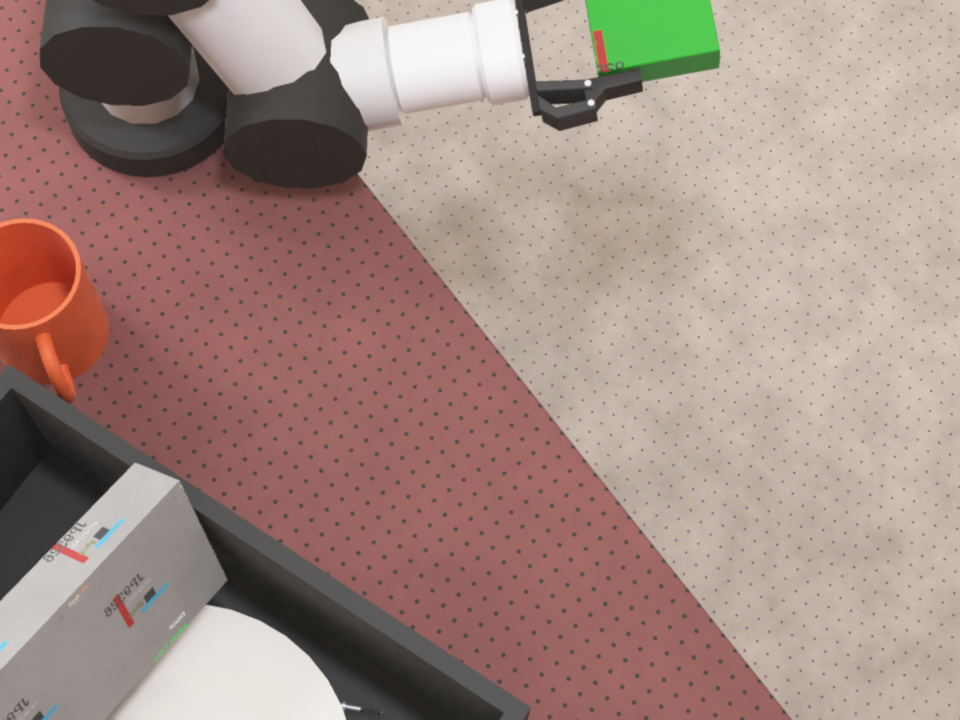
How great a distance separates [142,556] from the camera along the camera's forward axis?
1.006 metres

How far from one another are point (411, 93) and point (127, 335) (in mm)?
272

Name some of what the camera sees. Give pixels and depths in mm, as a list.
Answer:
- mug (36, 294): 1220 mm

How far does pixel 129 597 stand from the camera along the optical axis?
1.006 meters

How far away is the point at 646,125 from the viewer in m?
2.107

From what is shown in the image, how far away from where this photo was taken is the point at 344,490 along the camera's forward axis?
117.2 centimetres

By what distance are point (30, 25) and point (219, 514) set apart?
489 millimetres

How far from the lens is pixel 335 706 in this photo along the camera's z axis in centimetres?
104.2

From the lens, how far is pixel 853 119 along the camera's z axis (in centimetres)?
211.6

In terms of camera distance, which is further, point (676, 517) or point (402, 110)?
point (676, 517)

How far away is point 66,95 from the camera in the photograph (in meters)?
1.247

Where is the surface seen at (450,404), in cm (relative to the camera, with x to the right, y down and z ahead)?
(-2.1, 3.2, 119.7)

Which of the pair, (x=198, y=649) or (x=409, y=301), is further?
(x=409, y=301)

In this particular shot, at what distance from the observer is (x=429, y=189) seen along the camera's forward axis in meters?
2.067

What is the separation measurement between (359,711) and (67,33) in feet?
1.601

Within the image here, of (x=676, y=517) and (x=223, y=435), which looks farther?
(x=676, y=517)

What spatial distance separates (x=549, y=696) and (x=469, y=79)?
1.409 feet

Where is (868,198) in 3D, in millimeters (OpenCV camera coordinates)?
(484, -201, 2074)
